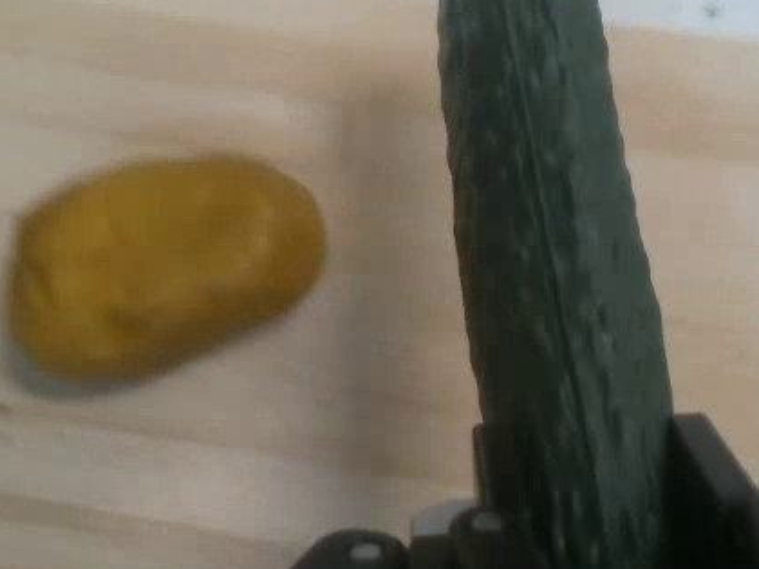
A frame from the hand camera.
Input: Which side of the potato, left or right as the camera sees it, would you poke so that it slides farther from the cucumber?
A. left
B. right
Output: B
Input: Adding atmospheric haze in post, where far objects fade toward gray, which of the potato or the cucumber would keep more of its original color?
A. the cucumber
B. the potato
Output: A
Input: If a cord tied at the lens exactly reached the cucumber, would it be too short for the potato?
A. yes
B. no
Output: A
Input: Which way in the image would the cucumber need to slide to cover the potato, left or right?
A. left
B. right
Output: A
